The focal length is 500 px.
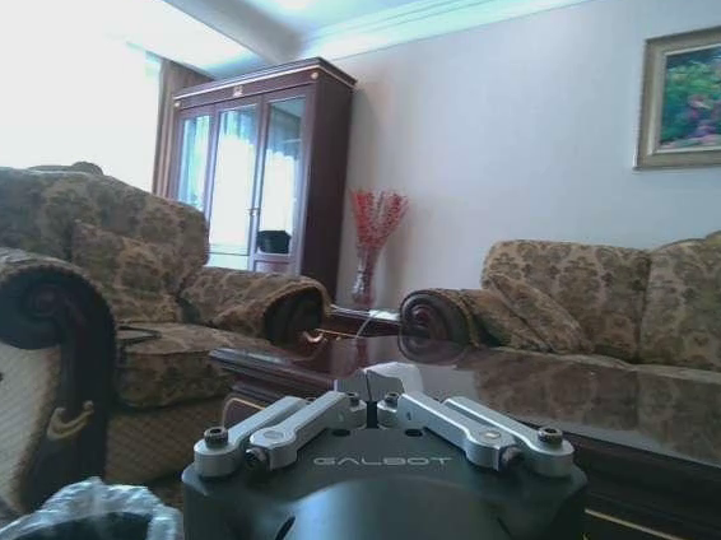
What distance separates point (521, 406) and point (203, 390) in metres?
1.00

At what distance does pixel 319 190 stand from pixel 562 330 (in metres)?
1.84

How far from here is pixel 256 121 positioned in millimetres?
3460

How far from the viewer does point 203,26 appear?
3312 mm

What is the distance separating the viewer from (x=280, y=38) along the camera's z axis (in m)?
3.81

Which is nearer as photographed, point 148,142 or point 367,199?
point 367,199

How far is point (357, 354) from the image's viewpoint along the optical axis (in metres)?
1.18

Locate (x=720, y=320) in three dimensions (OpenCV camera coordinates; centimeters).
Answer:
(142.8, 20.0, 201.6)

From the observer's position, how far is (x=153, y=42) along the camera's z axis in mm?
3651

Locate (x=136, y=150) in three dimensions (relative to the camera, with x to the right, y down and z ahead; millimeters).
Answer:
(-1789, -953, 3894)

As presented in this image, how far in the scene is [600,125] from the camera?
102.73 inches

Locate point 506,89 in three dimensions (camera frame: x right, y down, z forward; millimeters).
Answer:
(839, -1041, 2899)

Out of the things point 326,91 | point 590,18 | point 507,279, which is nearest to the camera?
point 507,279

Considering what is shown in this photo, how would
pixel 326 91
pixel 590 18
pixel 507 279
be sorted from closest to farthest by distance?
pixel 507 279, pixel 590 18, pixel 326 91

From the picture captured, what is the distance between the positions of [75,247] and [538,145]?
91.92 inches

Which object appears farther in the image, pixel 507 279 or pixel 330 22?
pixel 330 22

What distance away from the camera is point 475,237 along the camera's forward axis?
294.6 centimetres

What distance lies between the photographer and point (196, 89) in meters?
3.79

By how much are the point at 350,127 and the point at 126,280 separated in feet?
7.12

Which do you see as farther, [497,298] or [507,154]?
[507,154]

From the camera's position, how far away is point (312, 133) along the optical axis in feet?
10.40

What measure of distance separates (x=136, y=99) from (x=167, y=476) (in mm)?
3328

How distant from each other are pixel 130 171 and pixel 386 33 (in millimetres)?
2212
